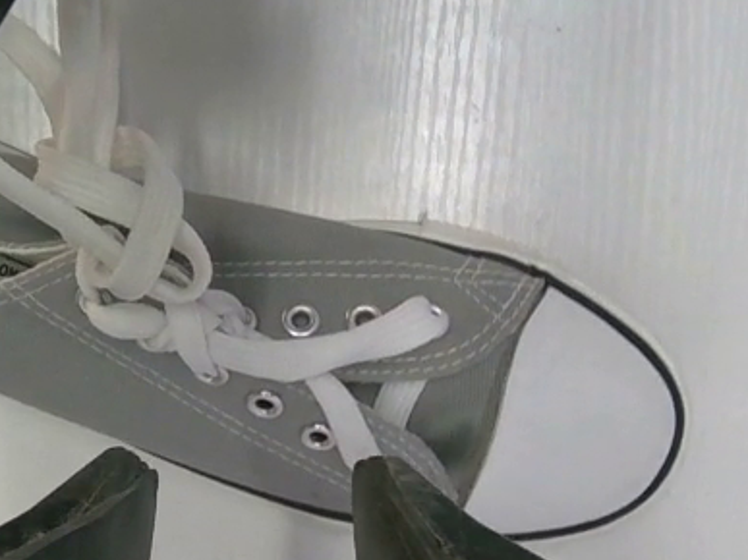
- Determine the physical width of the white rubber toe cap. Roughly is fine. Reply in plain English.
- The estimated width of the white rubber toe cap is 47 mm.
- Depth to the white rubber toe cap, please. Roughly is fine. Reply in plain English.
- Along the camera's viewing axis, the white rubber toe cap is 209 mm out.
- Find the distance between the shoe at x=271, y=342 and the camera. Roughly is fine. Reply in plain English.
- The depth of the shoe at x=271, y=342 is 191 mm.
